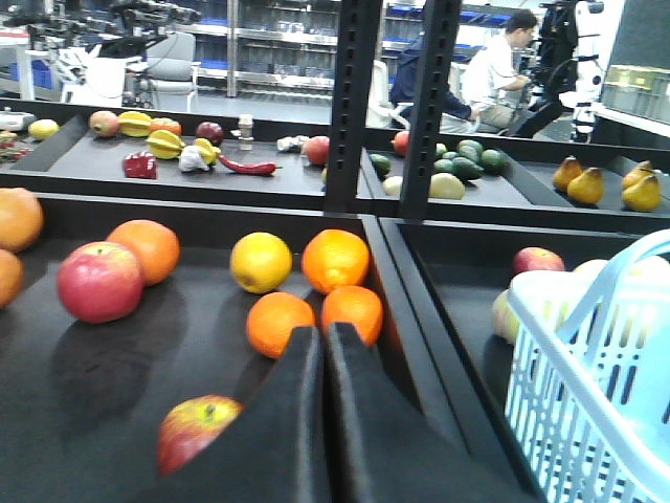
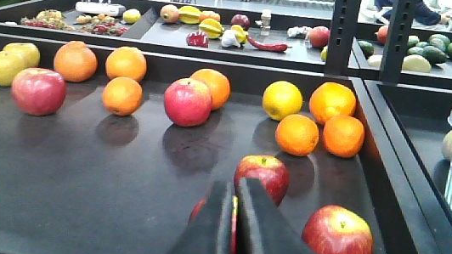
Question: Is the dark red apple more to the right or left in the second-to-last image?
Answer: left

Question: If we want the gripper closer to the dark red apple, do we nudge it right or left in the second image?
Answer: right

